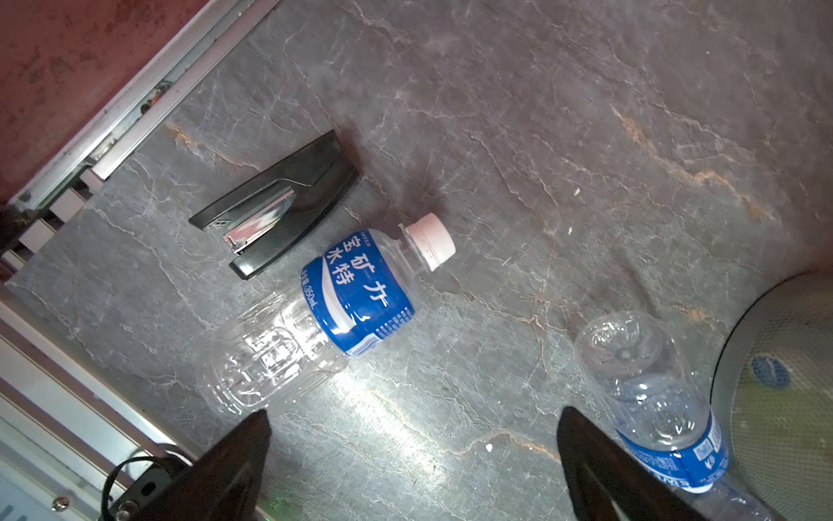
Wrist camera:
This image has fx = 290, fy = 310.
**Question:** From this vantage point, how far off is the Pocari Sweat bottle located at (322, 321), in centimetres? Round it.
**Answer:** The depth is 15 cm.

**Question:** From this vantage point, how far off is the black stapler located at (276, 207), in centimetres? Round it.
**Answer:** The depth is 18 cm.

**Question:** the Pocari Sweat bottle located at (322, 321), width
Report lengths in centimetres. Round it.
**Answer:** I'd put it at 5 cm.

